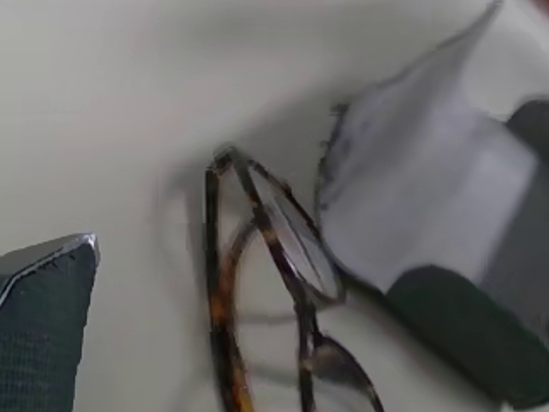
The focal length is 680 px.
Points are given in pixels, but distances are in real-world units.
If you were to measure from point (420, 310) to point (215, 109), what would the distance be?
9.9 centimetres

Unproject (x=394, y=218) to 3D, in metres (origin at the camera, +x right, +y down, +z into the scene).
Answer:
(0.043, 0.005, 0.245)

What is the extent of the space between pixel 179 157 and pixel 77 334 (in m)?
0.130

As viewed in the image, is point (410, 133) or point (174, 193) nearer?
point (174, 193)

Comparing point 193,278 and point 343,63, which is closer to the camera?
point 193,278

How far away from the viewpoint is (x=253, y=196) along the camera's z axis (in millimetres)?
216

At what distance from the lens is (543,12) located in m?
0.450

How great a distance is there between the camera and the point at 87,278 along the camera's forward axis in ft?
0.320

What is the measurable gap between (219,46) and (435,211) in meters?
0.106

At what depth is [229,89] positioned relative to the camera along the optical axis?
251 mm

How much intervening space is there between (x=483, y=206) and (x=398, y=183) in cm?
4.1

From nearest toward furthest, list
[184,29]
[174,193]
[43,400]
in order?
[43,400], [174,193], [184,29]

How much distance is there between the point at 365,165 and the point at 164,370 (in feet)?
0.379

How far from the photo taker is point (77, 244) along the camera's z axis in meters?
0.096

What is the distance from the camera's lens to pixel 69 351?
0.089 m

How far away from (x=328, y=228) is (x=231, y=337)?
60mm

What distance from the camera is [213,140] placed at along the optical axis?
0.229m

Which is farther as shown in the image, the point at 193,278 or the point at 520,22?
the point at 520,22

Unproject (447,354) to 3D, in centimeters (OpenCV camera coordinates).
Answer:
(5.4, 4.7, 21.3)

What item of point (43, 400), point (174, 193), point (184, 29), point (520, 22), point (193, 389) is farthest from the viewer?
point (520, 22)

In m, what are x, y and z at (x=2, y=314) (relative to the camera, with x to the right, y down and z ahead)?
(-0.029, 0.011, 0.071)

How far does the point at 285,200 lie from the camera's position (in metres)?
0.225

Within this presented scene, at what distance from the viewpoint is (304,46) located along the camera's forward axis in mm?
295
